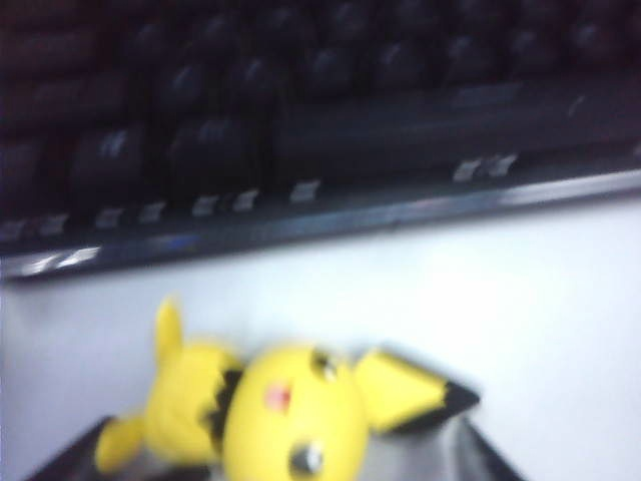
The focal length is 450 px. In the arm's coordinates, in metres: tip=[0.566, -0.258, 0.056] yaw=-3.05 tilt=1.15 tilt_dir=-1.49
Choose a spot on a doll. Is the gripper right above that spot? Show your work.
Doll: at (271, 407)
Where the gripper would land: (284, 423)
Gap right in the image ≈ -0.001 m
Gap up in the image ≈ -0.001 m
Image right, in the arm's axes = (cos(yaw), sin(yaw)) = (cos(-3.05), sin(-3.05)) = (-0.996, -0.091)
Image up, in the arm's axes = (-sin(yaw), cos(yaw)) = (0.091, -0.996)
Move = gap right · image right + gap up · image up = -0.001 · (-0.996, -0.091) + (-0.001) · (0.091, -0.996) = (0.001, 0.001) m
New position = tip + move = (0.566, -0.258) + (0.001, 0.001) = (0.567, -0.257) m
Length of the move = √(0.001² + 0.001²) = 0.001 m
Lined up (within 0.02 m)? 0.001 < 0.02, so yes
